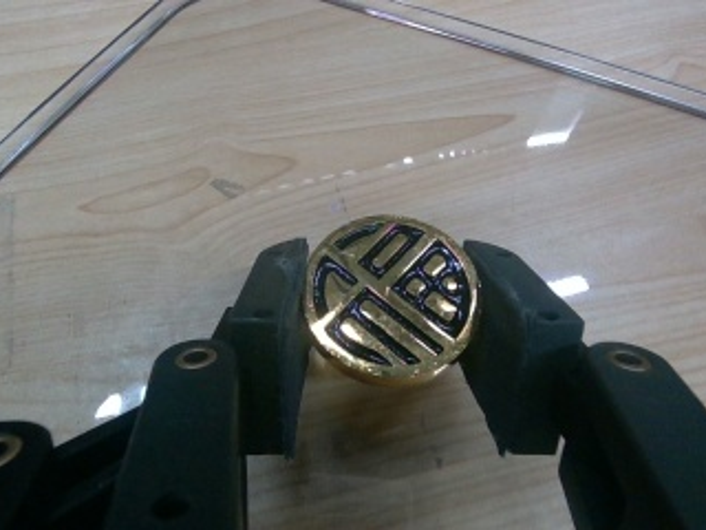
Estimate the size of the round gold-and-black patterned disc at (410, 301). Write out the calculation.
Real span ~ 3.2 cm
Edge pixels: (305, 301), (477, 301)
Apparent span = 477 - 305 = 172 px
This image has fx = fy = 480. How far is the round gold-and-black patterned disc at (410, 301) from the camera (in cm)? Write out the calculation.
Depth = focal length * real span / apparent span = 480 * 3.2 / 172 = 8.9 cm
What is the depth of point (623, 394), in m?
0.06
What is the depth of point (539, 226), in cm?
13.5
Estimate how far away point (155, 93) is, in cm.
15.8
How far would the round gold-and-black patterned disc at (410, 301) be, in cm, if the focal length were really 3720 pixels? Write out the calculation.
Depth = focal length * real span / apparent span = 3720 * 3.2 / 172 = 69.2 cm
